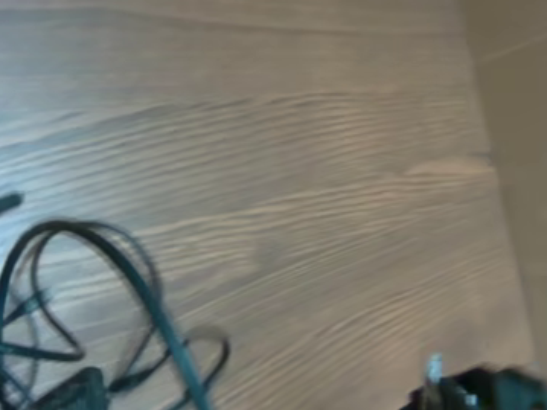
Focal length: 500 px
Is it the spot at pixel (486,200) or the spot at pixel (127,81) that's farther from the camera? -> the spot at pixel (486,200)
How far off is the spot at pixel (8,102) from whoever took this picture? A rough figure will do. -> 43 cm
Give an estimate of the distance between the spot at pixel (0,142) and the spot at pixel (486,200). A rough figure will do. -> 75 cm
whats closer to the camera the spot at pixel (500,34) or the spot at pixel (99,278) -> the spot at pixel (99,278)
